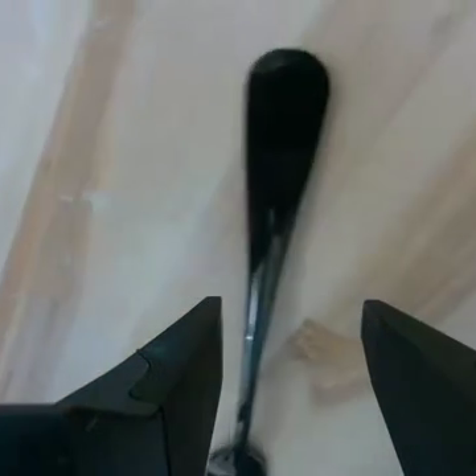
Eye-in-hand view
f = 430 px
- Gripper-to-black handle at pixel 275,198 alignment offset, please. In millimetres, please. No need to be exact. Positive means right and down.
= [-5, -27]
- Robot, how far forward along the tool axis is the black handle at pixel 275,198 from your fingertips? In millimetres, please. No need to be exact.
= 15
